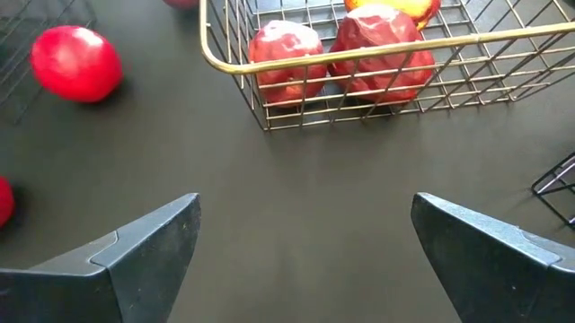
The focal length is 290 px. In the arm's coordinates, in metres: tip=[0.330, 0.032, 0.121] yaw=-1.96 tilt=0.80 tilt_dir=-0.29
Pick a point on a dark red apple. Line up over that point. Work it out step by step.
Dark red apple: at (286, 39)
Going straight down, the gripper lands at: (317, 257)
Error right in the picture: about -0.019 m
Error up in the picture: about 0.157 m
Picture right, in the arm's axes = (cos(yaw), sin(yaw)) = (cos(-1.96), sin(-1.96)) = (-0.379, -0.925)
Picture up, in the arm's axes = (-sin(yaw), cos(yaw)) = (0.925, -0.379)
Move = error right * picture right + error up * picture up = -0.019 * (-0.379, -0.925) + 0.157 * (0.925, -0.379) = (0.152, -0.042) m
Goal = tip + move = (0.330, 0.032) + (0.152, -0.042) = (0.482, -0.010) m
Length of the move = sqrt(0.152^2 + (-0.042)^2) = 0.158 m
Lined up before moving (within 0.02 m)? 0.158 >= 0.02, so no
